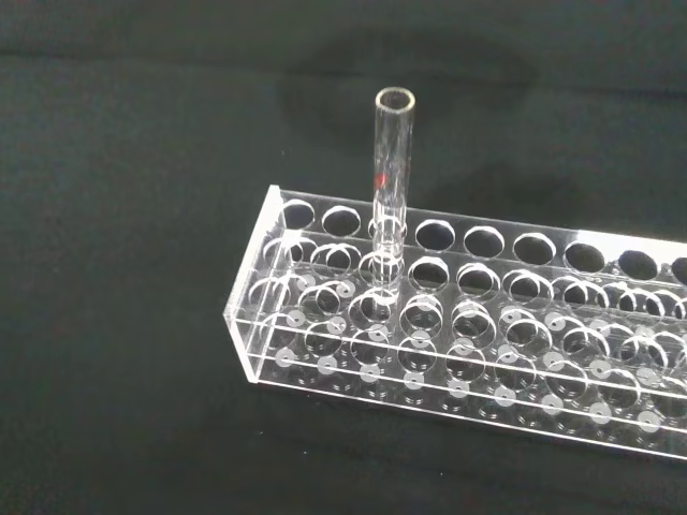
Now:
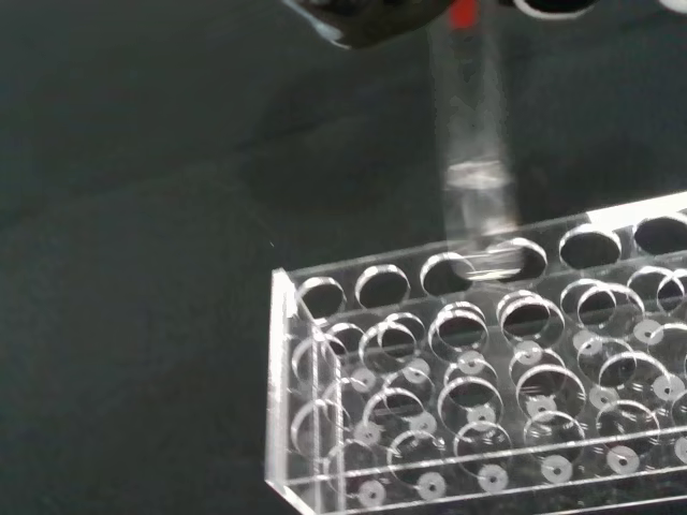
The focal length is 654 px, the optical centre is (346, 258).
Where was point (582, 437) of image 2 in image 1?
[432, 358]
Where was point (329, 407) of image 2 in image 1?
[278, 284]
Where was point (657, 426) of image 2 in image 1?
[482, 368]
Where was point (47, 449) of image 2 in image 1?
[65, 253]
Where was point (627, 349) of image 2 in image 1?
[484, 315]
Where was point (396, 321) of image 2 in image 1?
[343, 248]
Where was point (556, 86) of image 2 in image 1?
[537, 116]
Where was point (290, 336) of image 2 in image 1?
[266, 234]
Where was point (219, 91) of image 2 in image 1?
[279, 20]
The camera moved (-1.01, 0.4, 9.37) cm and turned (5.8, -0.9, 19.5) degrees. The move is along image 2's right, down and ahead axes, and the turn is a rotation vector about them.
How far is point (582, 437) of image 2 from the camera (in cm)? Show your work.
Match in image 1: (432, 358)
Lens distortion: small
Without the rotation = (432, 358) rotated by (-5.8, 0.9, -19.5) degrees = (484, 389)
Disparity in x = 484 − 582 = -98 px
Pixels from centre = 484 − 346 = 138 px
Depth = (focal length × move right − pixels from centre × move ahead) / disparity = (654 × (-1.01) − 138 × 9.37) / (-98) = (-660.54 − 1293.06) / (-98) = -1953.6 / (-98) = 19.9 cm
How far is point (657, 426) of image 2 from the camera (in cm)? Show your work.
Match in image 1: (482, 368)
Lens distortion: small
Without the rotation = (482, 368) rotated by (-5.8, 0.9, -19.5) degrees = (536, 382)
Disparity in x = 536 − 657 = -121 px
Pixels from centre = 536 − 346 = 190 px
Depth = (focal length × move right − pixels from centre × move ahead) / disparity = (654 × (-1.01) − 190 × 9.37) / (-121) = (-660.54 − 1780.3) / (-121) = -2440.84 / (-121) = 20.2 cm
